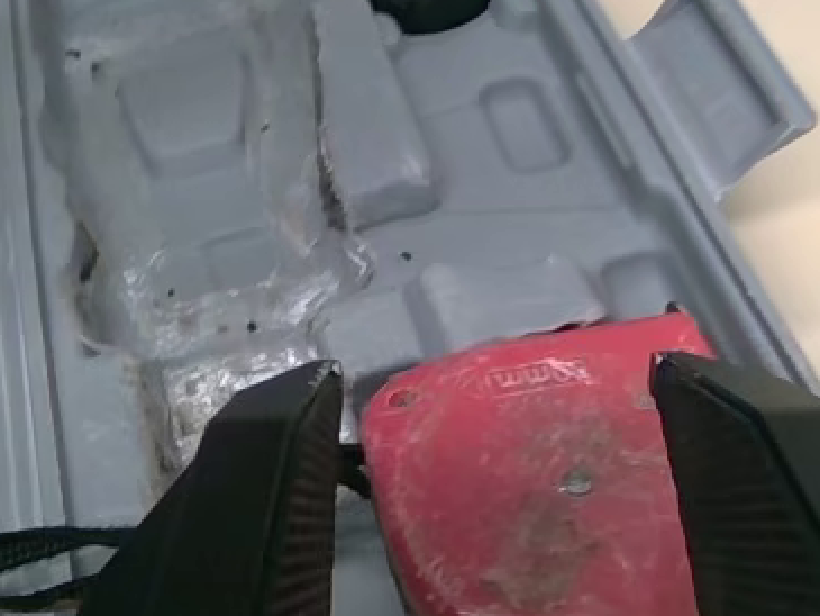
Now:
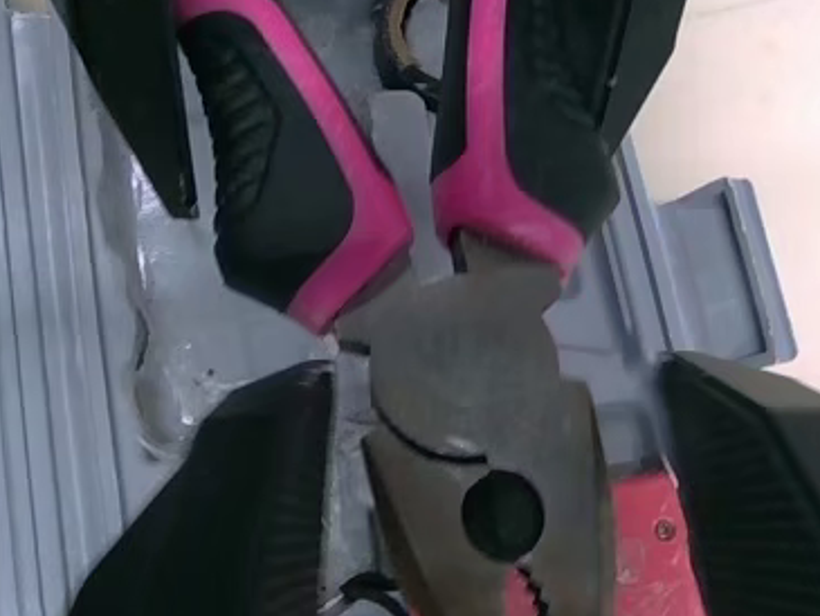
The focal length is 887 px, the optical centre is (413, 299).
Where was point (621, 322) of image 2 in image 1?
[617, 164]
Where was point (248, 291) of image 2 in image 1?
moved
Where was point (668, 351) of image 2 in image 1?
[673, 175]
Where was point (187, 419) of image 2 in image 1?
[145, 338]
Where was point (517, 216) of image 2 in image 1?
moved
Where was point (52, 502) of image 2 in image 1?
out of view
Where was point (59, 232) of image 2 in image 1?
[2, 170]
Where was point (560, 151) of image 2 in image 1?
moved
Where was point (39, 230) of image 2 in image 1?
out of view
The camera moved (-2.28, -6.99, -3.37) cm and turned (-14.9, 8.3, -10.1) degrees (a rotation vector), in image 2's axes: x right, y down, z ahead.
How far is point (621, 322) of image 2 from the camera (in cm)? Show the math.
In image 1: (617, 164)
Lens distortion: small
With the camera's turn undone = (617, 164) rotated by (14.9, -8.3, 10.1) degrees = (537, -50)
Disparity in y = -50 − 322 = -372 px
Pixels from centre = -50 − 299 = -349 px
Depth = (focal length × move down − pixels from centre × move ahead) / disparity = (887 × (-6.99) − (-349) × (-3.37)) / (-372) = (-6200.13 − 1176.13) / (-372) = -7376.26 / (-372) = 19.8 cm
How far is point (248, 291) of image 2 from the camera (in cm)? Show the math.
In image 1: it moved, so can't triangulate
Depth by eye ≈ 10.3 cm
